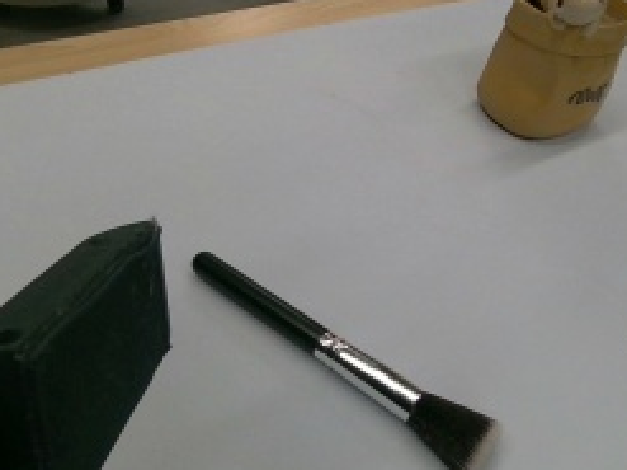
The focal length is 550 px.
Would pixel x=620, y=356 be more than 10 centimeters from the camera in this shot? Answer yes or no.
Yes

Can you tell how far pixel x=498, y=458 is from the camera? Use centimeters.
Depth: 20 centimeters.

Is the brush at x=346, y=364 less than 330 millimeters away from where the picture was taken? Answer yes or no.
Yes

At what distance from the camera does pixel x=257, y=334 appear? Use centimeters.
I'd estimate 24 centimeters.

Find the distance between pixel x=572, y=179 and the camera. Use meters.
Approximately 0.32 meters.

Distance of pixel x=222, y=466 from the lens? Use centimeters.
Approximately 20 centimeters.

